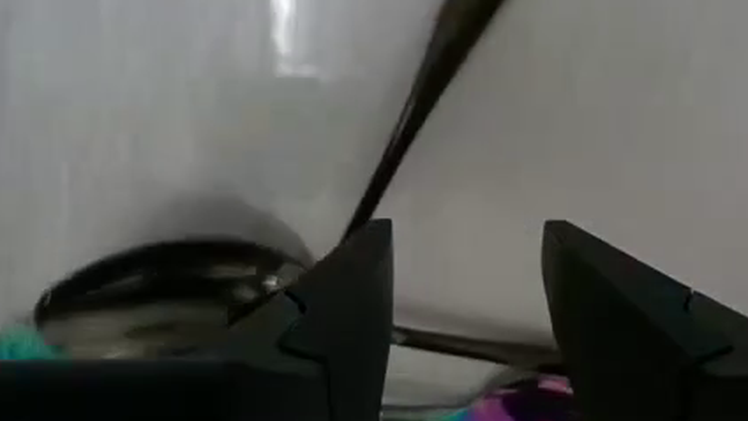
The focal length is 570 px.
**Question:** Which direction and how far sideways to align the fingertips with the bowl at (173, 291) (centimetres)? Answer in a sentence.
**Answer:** Lining my fingers up with the bowl at (173, 291) takes a sideways move of 7.8 centimetres to the left.

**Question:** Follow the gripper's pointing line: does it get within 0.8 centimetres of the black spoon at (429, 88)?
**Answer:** No.

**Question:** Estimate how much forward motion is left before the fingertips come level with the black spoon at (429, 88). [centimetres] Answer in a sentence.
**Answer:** In the gripper's forward direction, the gap from the tips to the black spoon at (429, 88) measures 5.4 centimetres.

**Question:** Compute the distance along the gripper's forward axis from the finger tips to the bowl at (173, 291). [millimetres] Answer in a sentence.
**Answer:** Depth-wise, along the approach, the bowl at (173, 291) lies in front of the fingers by 39 millimetres.

